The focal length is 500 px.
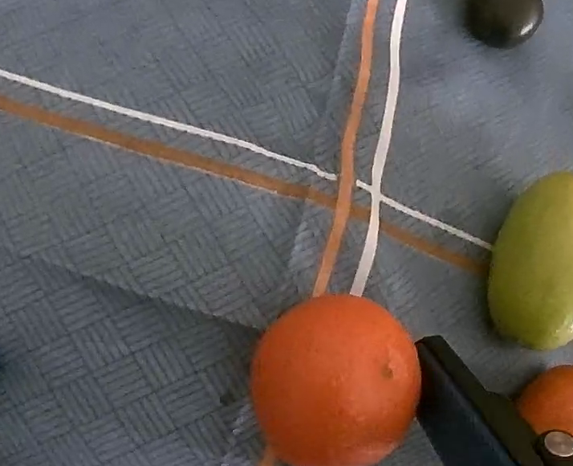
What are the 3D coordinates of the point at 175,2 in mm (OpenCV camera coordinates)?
(-29, -64, 123)

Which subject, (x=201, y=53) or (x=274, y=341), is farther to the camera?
(x=201, y=53)

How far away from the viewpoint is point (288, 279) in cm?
12.2

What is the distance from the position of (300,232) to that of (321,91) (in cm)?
3.9

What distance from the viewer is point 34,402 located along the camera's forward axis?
0.102m

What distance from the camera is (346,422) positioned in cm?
9.3

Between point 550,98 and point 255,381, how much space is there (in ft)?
0.458

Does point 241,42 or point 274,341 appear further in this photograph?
point 241,42

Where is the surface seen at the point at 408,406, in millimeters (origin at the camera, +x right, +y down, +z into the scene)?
(27, 36, 98)

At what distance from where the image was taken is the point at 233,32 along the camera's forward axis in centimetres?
12.6

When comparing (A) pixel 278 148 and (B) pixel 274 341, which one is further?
(A) pixel 278 148

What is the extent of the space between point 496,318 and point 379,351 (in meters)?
0.050

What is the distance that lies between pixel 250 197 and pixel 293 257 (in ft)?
0.060

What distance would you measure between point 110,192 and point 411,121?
85mm

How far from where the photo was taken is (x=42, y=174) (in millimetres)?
108

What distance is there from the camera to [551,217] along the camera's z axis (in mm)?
117

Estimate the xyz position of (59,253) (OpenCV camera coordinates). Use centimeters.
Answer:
(-5.3, 0.6, 10.8)

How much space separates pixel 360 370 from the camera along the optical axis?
94 mm

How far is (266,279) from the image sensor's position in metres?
0.120

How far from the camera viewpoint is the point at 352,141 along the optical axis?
0.131 metres

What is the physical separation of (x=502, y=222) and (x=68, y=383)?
0.128 meters
